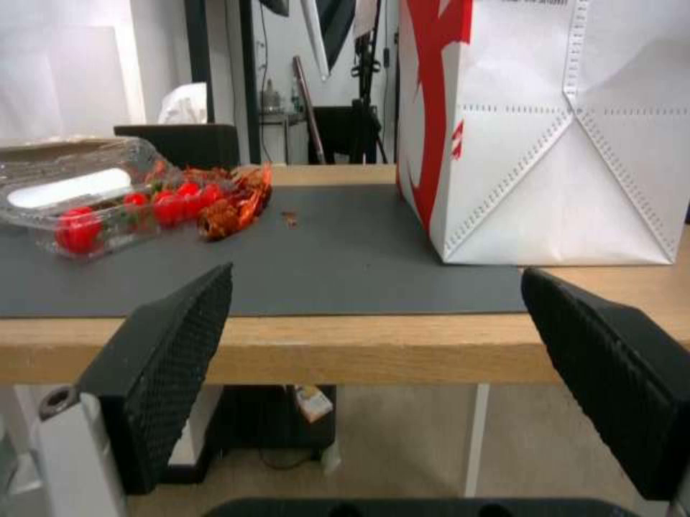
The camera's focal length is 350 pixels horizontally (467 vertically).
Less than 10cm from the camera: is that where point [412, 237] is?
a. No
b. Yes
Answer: a
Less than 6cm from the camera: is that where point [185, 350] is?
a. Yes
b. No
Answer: b
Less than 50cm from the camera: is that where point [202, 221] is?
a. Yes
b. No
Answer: a
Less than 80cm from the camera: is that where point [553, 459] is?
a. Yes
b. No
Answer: b
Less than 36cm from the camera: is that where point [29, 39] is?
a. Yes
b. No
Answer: b
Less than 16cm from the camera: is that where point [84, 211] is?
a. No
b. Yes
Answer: a
